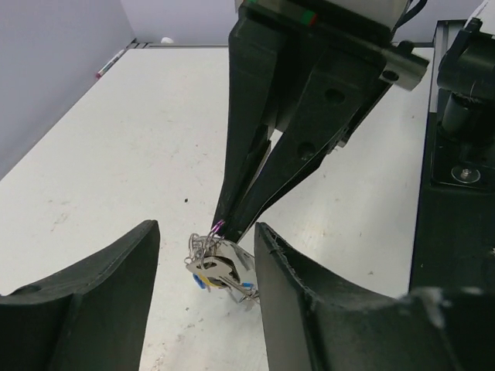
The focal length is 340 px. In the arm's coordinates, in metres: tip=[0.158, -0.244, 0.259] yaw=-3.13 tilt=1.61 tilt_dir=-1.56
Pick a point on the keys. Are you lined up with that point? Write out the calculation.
Keys: pixel (223, 267)
Going straight down, the gripper lands at: (266, 368)
Offset right in the image ≈ -0.003 m
Offset up in the image ≈ 0.010 m
Image right, in the arm's axes = (cos(yaw), sin(yaw)) = (cos(-3.13), sin(-3.13)) = (-1.000, -0.012)
Image up, in the arm's axes = (-sin(yaw), cos(yaw)) = (0.012, -1.000)
Move = offset right · image right + offset up · image up = -0.003 · (-1.000, -0.012) + 0.010 · (0.012, -1.000) = (0.003, -0.010) m
Target = tip + move = (0.158, -0.244) + (0.003, -0.010) = (0.161, -0.254) m
Distance to move = √(0.003² + (-0.010)²) = 0.010 m
Lined up (within 0.02 m)? 0.010 < 0.02, so yes
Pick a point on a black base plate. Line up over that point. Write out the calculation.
Black base plate: pixel (479, 232)
Going straight down, the gripper lands at: (266, 368)
Offset right in the image ≈ 0.247 m
Offset up in the image ≈ 0.126 m
Image right, in the arm's axes = (cos(yaw), sin(yaw)) = (cos(-3.13), sin(-3.13)) = (-1.000, -0.012)
Image up, in the arm's axes = (-sin(yaw), cos(yaw)) = (0.012, -1.000)
Move = offset right · image right + offset up · image up = 0.247 · (-1.000, -0.012) + 0.126 · (0.012, -1.000) = (-0.245, -0.129) m
Target = tip + move = (0.158, -0.244) + (-0.245, -0.129) = (-0.087, -0.373) m
Distance to move = √((-0.245)² + (-0.129)²) = 0.277 m
Lined up before the move (within 0.02 m)? 0.277 ≥ 0.02, so no
